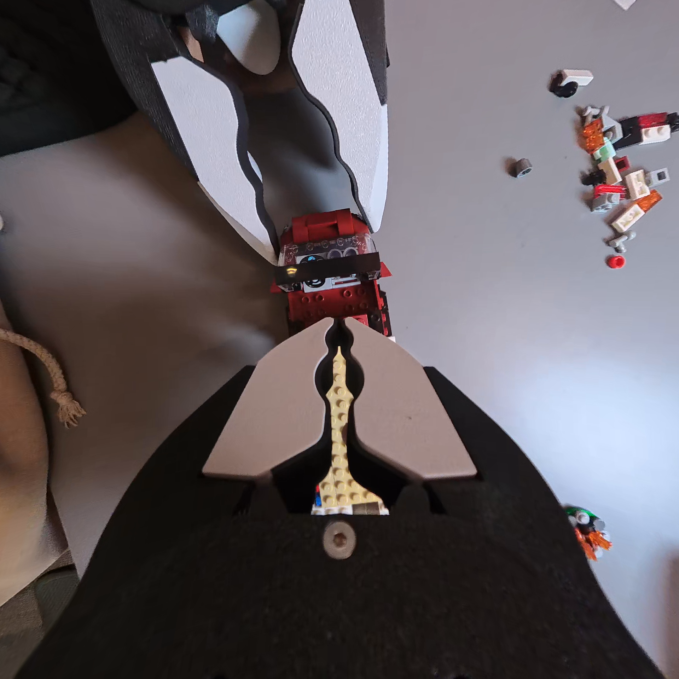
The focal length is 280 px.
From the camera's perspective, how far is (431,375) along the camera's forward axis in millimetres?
92

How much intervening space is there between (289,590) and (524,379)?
196 mm

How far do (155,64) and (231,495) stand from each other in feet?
0.50

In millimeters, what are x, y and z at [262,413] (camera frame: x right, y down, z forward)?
(-21, 20, 78)

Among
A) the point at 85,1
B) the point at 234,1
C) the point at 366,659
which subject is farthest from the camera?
the point at 85,1

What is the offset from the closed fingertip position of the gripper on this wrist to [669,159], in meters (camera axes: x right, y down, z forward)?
(0.209, -0.106, 0.036)

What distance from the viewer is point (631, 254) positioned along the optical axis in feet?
0.60

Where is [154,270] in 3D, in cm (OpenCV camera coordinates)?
(-12.5, -4.7, 19.2)

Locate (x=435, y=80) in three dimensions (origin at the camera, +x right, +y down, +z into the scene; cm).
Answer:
(6.1, -16.5, 18.2)

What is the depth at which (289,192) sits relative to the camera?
0.615 feet

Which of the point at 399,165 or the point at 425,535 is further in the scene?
the point at 399,165

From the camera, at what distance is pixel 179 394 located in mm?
196

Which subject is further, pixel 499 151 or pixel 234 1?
pixel 499 151

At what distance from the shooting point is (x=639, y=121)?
0.577ft

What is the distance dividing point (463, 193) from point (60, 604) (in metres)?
0.53

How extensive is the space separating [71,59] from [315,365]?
0.24 metres

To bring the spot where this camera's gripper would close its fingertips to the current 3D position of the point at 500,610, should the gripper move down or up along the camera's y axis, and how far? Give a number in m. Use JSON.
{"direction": "down", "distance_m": 0.048}

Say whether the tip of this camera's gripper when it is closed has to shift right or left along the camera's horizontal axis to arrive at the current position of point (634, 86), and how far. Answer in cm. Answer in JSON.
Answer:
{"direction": "right", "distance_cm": 18.5}

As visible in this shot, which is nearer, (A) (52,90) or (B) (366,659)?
(B) (366,659)

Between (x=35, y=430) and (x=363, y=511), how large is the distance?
21.4 centimetres

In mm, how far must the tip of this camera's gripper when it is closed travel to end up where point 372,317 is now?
19

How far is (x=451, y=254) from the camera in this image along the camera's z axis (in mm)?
187

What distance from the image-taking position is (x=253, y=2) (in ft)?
0.37

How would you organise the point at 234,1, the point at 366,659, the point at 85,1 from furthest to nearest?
the point at 85,1, the point at 234,1, the point at 366,659

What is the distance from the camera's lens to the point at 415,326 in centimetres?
19.0

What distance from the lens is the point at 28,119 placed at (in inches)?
6.83

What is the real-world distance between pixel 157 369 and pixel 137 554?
170 mm
